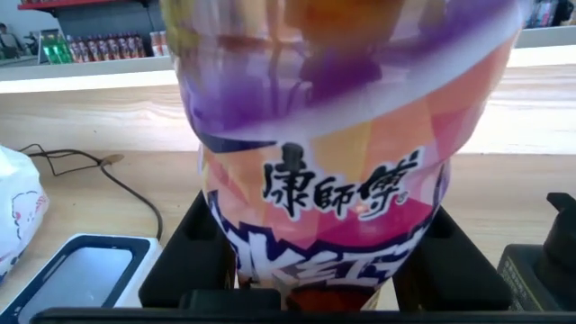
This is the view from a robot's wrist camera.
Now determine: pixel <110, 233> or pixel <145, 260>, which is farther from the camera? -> pixel <110, 233>
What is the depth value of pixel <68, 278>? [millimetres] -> 219 mm
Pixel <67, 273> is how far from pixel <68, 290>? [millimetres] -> 16 mm
